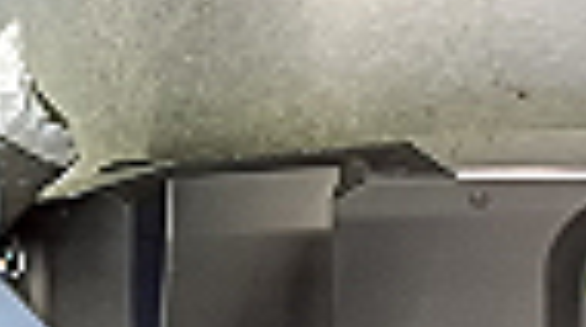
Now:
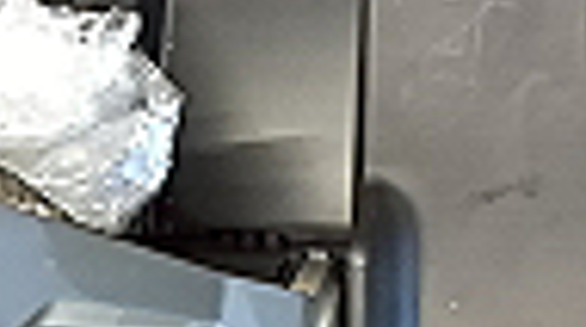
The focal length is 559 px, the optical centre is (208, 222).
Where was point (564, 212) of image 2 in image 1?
out of view
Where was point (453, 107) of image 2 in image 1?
out of view
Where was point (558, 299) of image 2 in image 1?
out of view
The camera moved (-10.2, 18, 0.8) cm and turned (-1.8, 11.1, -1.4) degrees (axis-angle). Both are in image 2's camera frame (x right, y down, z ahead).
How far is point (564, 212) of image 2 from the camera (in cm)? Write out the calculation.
Same point in image 1: out of view, so can't triangulate
Estimated depth ~ 32.6 cm
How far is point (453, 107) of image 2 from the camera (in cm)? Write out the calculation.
Same point in image 1: out of view, so can't triangulate
Estimated depth ~ 34.9 cm
